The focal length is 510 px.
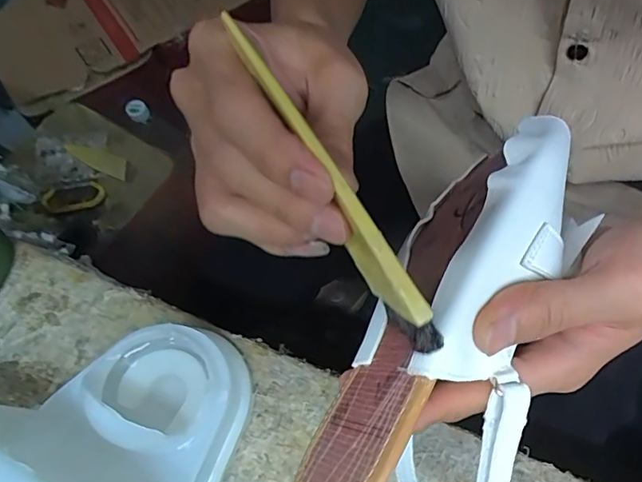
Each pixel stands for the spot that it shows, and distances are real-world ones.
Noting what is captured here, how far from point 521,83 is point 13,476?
377 mm

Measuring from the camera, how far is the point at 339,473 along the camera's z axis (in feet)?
0.58

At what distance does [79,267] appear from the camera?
15.57 inches

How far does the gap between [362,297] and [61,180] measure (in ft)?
1.74

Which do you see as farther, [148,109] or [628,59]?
[148,109]

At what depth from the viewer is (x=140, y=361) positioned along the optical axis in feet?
1.05

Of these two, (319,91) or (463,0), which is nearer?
(319,91)

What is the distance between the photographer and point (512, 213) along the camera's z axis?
197 mm

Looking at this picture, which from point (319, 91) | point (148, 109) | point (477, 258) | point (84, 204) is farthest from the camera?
point (148, 109)

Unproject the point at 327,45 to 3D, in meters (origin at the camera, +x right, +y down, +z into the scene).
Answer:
(0.006, -0.082, 0.235)

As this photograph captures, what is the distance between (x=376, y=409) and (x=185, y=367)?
169 mm

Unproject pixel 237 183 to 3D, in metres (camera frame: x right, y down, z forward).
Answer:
(-0.029, -0.020, 0.204)

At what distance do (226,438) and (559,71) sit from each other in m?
0.33

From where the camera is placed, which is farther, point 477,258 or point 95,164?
point 95,164

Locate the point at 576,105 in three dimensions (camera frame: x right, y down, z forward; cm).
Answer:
(18.0, -9.3, 34.7)

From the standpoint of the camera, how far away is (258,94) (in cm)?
18.9

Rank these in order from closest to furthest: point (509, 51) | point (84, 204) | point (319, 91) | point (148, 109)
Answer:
point (319, 91) < point (509, 51) < point (84, 204) < point (148, 109)

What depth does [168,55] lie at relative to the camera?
928 mm

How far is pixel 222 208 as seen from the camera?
216 mm

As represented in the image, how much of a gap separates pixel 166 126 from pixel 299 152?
2.570 feet

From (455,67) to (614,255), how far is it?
0.36 metres

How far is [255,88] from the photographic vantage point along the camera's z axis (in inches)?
7.50

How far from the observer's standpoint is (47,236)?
0.46 m
